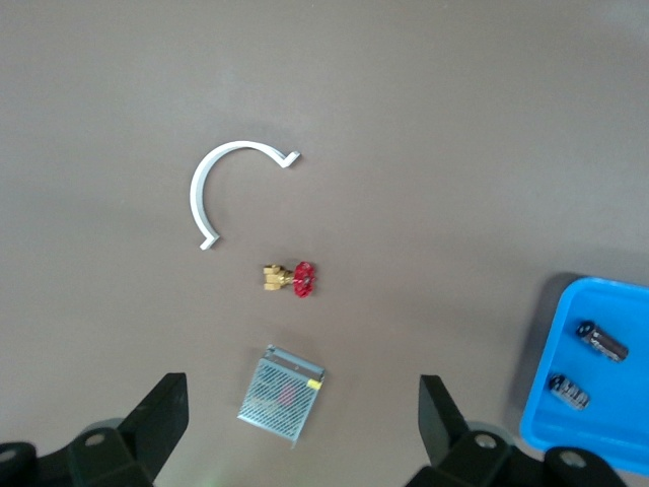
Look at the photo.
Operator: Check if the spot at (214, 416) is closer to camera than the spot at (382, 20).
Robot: no
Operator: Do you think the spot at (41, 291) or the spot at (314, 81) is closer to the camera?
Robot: the spot at (314, 81)
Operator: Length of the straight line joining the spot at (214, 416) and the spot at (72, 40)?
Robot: 0.625 meters
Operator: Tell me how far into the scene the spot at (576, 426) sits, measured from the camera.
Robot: 0.584 meters
